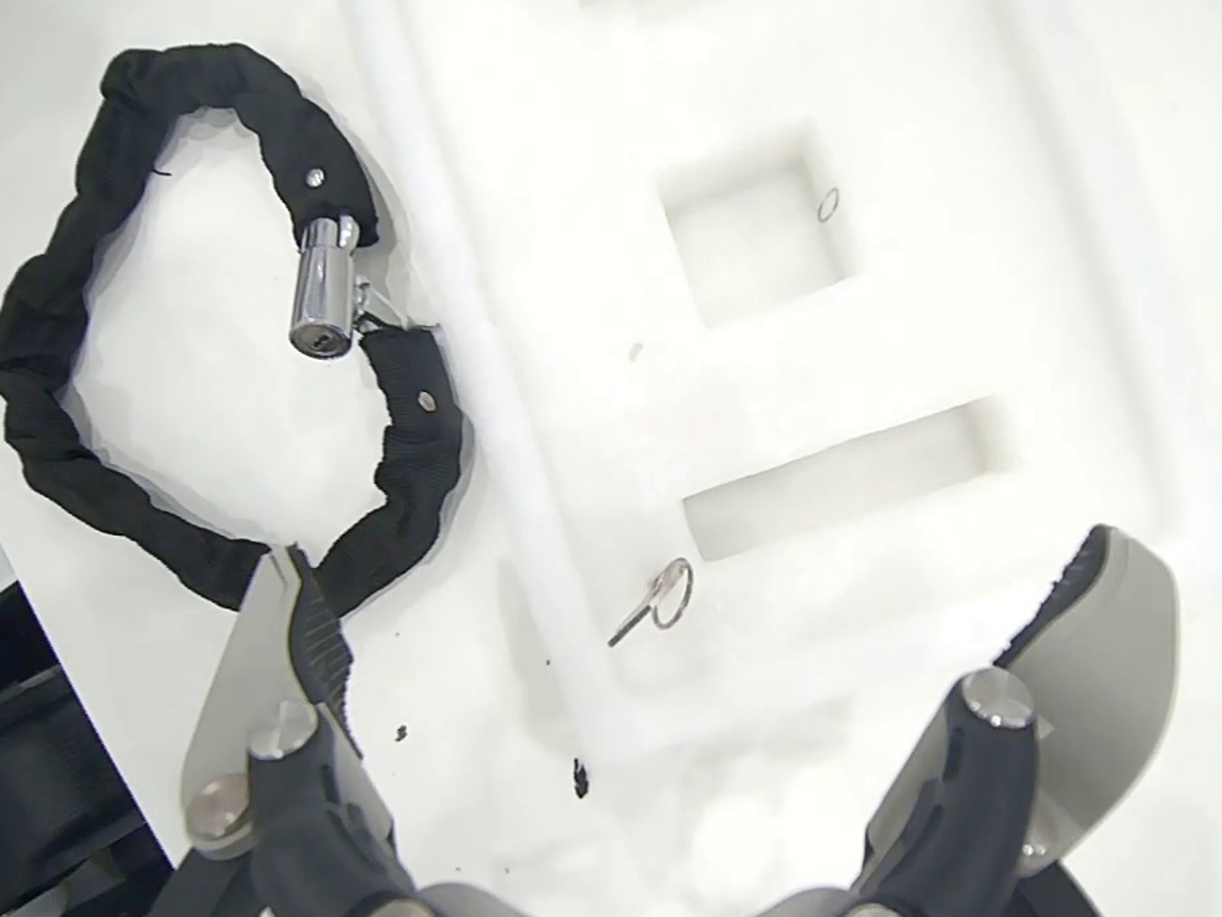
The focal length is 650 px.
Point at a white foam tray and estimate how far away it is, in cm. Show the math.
Position in the image: (630, 46)
Opposite edges: (443, 327), (1113, 118)
Span in pixels = sqrt((1113 - 443)^2 + (327 - 118)^2) = 702 px
Real span ≈ 22.4 cm
Distance from the camera = focal length * real span / span in pixels = 650 * 22.4 / 702 = 20.7 cm
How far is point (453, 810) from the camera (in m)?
0.260
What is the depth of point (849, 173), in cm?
20.0
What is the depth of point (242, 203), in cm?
25.5
